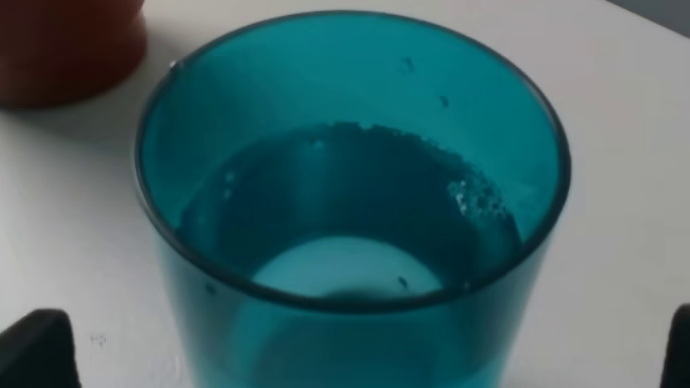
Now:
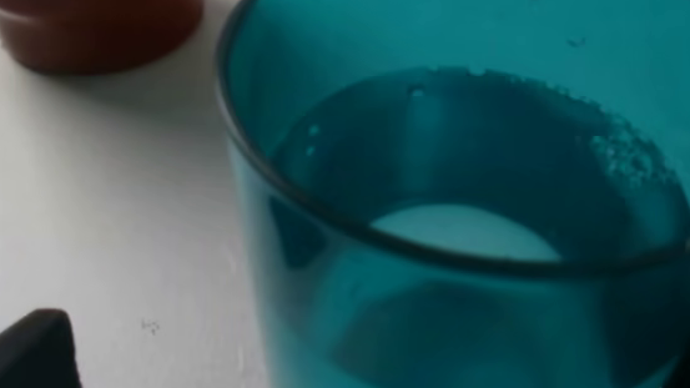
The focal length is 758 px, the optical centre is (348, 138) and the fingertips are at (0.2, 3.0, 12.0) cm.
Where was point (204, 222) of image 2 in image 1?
[145, 245]
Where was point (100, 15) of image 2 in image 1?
[50, 57]
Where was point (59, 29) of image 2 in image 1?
[12, 69]
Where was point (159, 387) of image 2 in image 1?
out of view
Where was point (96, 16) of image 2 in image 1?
[46, 58]
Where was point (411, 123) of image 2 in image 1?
[312, 169]
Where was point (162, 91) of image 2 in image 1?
[109, 123]
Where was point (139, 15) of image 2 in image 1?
[86, 55]
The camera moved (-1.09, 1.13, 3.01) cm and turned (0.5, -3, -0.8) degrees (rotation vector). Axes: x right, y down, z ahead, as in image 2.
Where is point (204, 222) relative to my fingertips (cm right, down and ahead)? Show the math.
Match in image 1: (145, 245)
Lens distortion: small
With the camera's turn undone = (145, 245) rotated by (-0.5, 3, 0.8) degrees = (185, 248)
Parallax in y = 248 - 222 = 26 px
Pixels from centre = 248 - 138 = 110 px
Depth = (focal length * move down - pixels from centre * move ahead) / parallax = (758 * 1.13 - 110 * 3.01) / 26 = (856.54 - 331.1) / 26 = 525.44 / 26 = 20.2 cm
Right of the camera = (x - centre x) * depth / focal length = (204 - 348) * 20.2 / 758 = -3.8 cm
Down from the camera = (y - centre y) * depth / focal length = (222 - 138) * 20.2 / 758 = 2.2 cm
Offset = (right, down, depth) - fingertips = (-3.8, 2.2, 20.2) - (0.2, 3.0, 12.0) = (-4.0, -0.8, 8.2) cm
Would the fingertips close on that exact spot? no
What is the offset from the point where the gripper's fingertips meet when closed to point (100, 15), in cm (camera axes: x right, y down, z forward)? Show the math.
Match in image 1: (50, 57)
Lens distortion: small
With the camera's turn undone = (50, 57) rotated by (-0.5, 3, 0.8) degrees = (96, 61)
Parallax in y = 61 - 15 = 46 px
Pixels from centre = 61 - 138 = -77 px
Depth = (focal length * move down - pixels from centre * move ahead) / parallax = (758 * 1.13 - (-77) * 3.01) / 46 = (856.54 - (-231.77)) / 46 = 1088.31 / 46 = 23.7 cm
Right of the camera = (x - centre x) * depth / focal length = (100 - 348) * 23.7 / 758 = -7.8 cm
Down from the camera = (y - centre y) * depth / focal length = (15 - 138) * 23.7 / 758 = -3.8 cm
Offset = (right, down, depth) - fingertips = (-7.8, -3.8, 23.7) - (0.2, 3.0, 12.0) = (-8.0, -6.8, 11.7) cm
Would the fingertips close on that exact spot? no
